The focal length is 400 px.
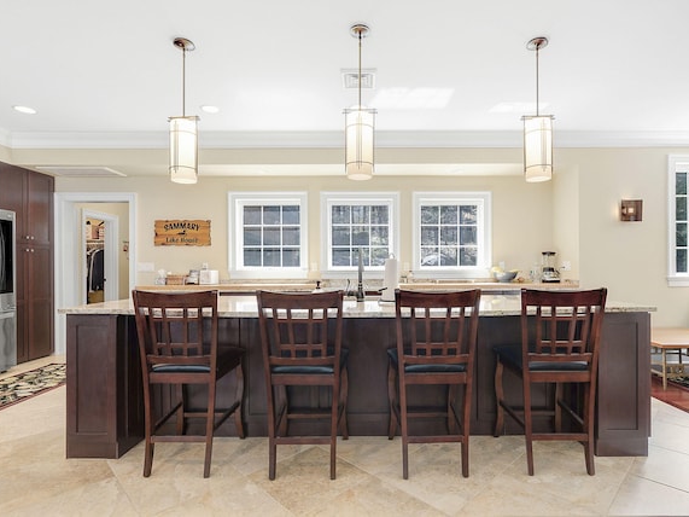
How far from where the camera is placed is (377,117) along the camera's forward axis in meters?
4.00

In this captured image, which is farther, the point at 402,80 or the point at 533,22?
the point at 402,80

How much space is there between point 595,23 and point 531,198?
116 inches

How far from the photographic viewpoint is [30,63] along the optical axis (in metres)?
3.01

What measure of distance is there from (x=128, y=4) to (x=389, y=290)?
2276mm

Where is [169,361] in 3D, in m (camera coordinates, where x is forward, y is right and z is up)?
(2.15, -0.91, -0.54)

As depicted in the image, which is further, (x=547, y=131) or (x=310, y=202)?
(x=310, y=202)

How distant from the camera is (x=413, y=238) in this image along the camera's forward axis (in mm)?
5241

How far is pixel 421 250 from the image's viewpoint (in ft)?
17.4

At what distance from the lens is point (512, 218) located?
17.0 feet

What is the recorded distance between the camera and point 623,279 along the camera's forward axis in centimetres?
449

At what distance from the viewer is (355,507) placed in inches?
75.6

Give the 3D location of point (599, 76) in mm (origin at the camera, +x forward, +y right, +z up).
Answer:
(3098, 1992, 1420)

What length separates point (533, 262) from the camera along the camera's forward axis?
5.15m

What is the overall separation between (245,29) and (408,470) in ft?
9.09

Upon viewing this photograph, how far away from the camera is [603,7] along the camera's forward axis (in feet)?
7.48

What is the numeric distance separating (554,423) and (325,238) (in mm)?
3441

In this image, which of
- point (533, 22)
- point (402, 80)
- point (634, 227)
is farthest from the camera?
point (634, 227)

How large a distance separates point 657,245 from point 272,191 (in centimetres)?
464

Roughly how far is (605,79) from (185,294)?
345 centimetres

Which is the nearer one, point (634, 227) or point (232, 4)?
point (232, 4)

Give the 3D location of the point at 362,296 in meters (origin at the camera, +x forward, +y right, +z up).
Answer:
(2.93, 0.13, -0.28)

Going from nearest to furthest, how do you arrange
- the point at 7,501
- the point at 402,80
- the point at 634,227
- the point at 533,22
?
1. the point at 7,501
2. the point at 533,22
3. the point at 402,80
4. the point at 634,227
